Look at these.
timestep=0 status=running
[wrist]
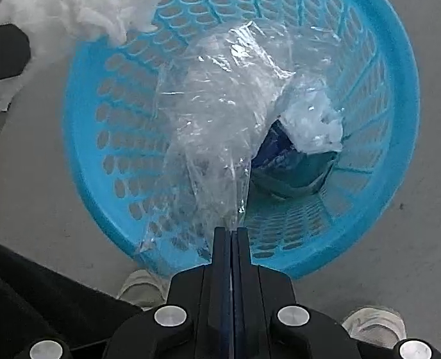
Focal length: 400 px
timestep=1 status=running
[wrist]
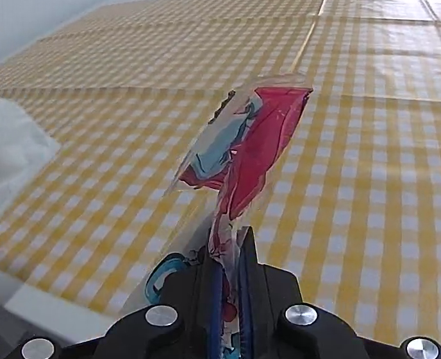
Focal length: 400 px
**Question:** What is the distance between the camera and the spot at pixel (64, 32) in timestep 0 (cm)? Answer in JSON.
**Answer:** {"result_cm": 12.9}

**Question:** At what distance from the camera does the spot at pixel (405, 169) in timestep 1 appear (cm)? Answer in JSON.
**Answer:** {"result_cm": 25.5}

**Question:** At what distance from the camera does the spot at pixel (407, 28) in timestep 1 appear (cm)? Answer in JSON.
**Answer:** {"result_cm": 48.5}

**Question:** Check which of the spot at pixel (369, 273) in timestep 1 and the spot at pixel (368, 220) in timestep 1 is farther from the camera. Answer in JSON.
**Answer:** {"result": "spot at pixel (368, 220) in timestep 1"}

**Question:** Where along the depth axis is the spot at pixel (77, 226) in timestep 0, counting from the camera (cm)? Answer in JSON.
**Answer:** {"result_cm": 56.4}

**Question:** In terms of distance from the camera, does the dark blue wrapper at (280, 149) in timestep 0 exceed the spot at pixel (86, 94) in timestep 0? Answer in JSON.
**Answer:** {"result": true}

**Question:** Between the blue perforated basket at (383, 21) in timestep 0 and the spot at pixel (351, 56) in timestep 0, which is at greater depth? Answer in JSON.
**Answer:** {"result": "spot at pixel (351, 56) in timestep 0"}

